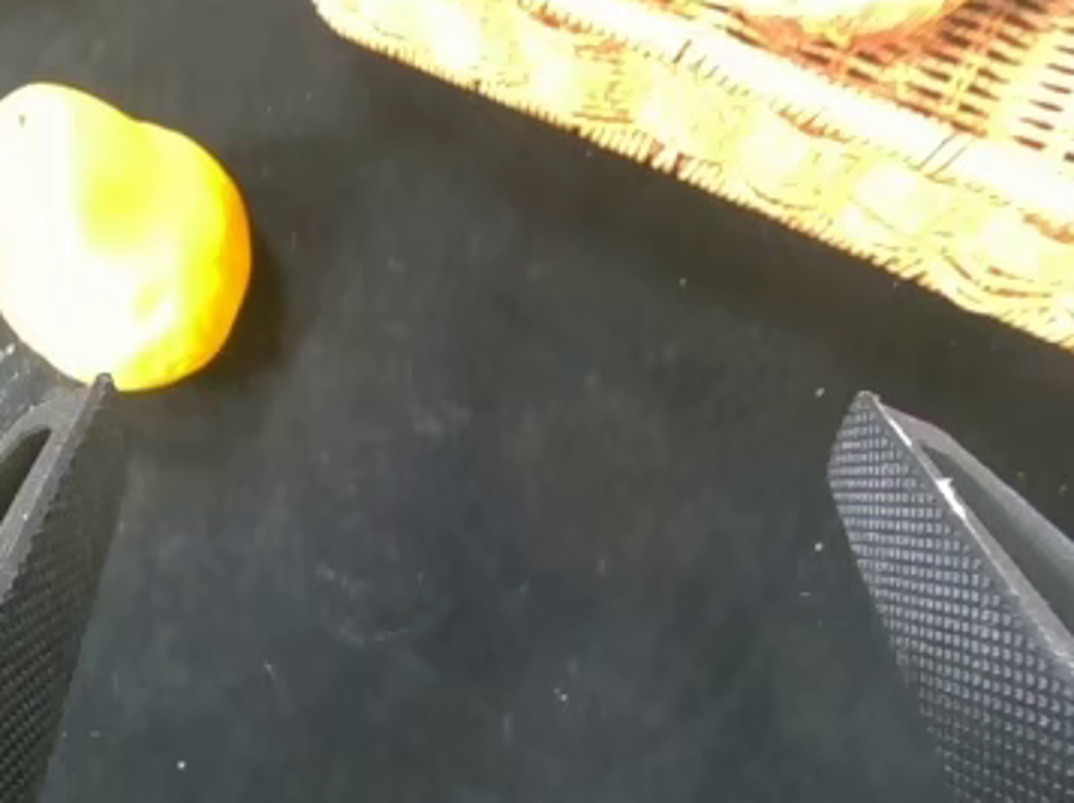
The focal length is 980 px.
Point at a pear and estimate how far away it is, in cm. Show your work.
Location: (115, 236)
Opposite edges: (49, 362), (152, 124)
Apparent span = √((152 − 49)² + (362 − 124)²) = 259 px
Physical span ≈ 6.9 cm
Depth = focal length × physical span ÷ apparent span = 980 × 6.9 ÷ 259 = 26.1 cm
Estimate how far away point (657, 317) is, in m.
0.265
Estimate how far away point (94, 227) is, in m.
0.241
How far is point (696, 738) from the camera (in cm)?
25.0
